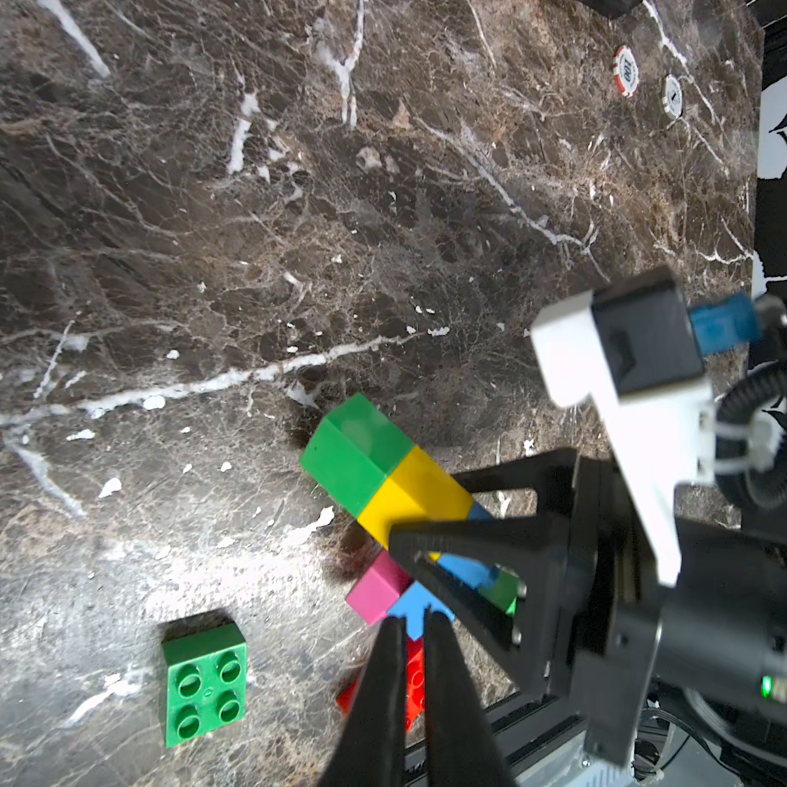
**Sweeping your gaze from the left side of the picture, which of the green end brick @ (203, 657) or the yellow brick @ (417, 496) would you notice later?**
the yellow brick

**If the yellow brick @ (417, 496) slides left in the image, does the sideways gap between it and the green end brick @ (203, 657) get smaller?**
yes

